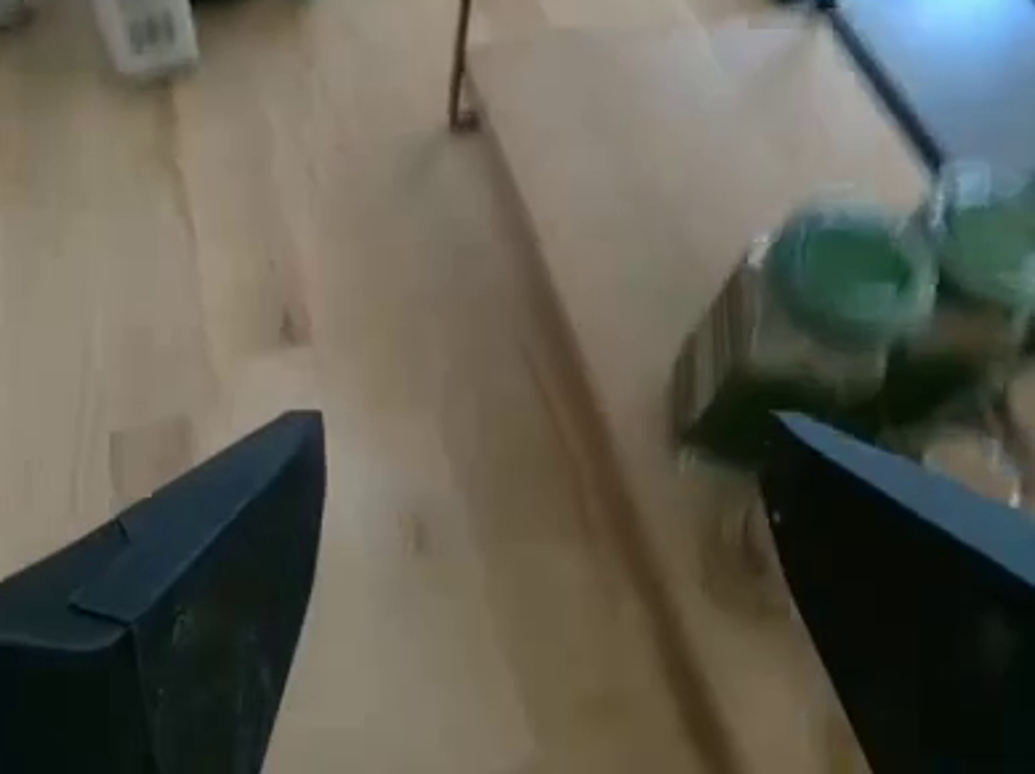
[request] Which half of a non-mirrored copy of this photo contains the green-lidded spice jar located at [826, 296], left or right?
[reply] Right
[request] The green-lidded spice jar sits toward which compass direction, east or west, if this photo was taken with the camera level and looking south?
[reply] West
